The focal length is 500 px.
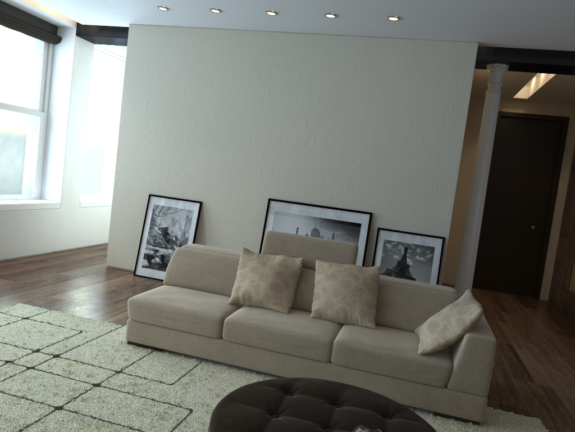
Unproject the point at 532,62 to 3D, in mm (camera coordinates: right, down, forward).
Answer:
(2555, -1601, 5192)

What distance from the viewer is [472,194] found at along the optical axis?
18.2 ft

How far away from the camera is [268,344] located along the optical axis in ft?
11.3

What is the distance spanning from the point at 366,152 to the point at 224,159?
1645mm

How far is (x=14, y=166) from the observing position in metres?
6.33

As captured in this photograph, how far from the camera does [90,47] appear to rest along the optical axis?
688 cm

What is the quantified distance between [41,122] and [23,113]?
1.05ft

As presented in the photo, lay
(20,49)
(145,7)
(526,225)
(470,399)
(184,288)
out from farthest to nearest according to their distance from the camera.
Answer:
1. (526,225)
2. (20,49)
3. (145,7)
4. (184,288)
5. (470,399)

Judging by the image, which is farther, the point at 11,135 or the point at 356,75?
the point at 11,135

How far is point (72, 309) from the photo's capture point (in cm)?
445

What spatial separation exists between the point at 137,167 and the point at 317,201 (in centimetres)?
228

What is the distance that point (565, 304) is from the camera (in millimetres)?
6852

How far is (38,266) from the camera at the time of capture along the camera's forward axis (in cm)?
586

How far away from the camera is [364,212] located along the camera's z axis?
540cm

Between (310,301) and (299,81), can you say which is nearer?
(310,301)

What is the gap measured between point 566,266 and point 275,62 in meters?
5.02

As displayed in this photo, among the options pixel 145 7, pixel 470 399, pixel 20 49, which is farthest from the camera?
pixel 20 49

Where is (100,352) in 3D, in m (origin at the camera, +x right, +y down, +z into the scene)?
(-1.32, 0.96, 3.53)

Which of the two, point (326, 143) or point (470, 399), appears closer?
point (470, 399)

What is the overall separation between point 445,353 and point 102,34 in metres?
5.70

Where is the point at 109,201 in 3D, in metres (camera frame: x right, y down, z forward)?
(-2.79, -0.22, 7.80)

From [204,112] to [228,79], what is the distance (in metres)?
0.49

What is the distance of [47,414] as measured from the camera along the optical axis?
2.63m
